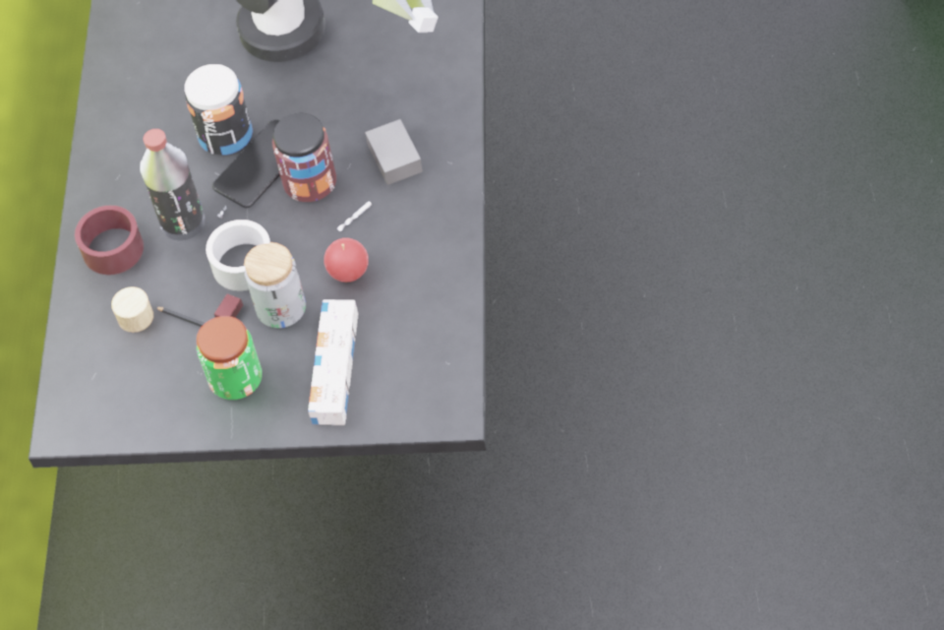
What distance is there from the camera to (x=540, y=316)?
3761 mm

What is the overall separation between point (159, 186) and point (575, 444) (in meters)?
1.03

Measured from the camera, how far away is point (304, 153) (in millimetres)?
2932

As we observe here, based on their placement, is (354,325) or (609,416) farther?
(609,416)

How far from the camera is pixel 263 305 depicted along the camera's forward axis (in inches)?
112.72

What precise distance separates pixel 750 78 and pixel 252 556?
1.38 meters

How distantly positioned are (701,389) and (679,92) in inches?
26.98

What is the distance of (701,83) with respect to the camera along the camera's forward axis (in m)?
4.03

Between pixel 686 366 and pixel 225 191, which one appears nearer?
pixel 225 191

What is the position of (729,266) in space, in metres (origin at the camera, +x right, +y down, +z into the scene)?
(0.479, -0.091, 3.789)

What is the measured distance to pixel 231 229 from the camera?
2.96 m

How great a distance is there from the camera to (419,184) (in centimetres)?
303.2

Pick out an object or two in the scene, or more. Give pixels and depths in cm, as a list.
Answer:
- cylinder (132, 309): 290.0 cm

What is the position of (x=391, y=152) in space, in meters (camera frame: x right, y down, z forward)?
(-0.119, -0.242, 3.030)

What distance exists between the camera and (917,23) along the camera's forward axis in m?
4.07

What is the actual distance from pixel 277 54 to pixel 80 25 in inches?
36.63

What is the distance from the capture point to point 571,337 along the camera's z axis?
373.1cm
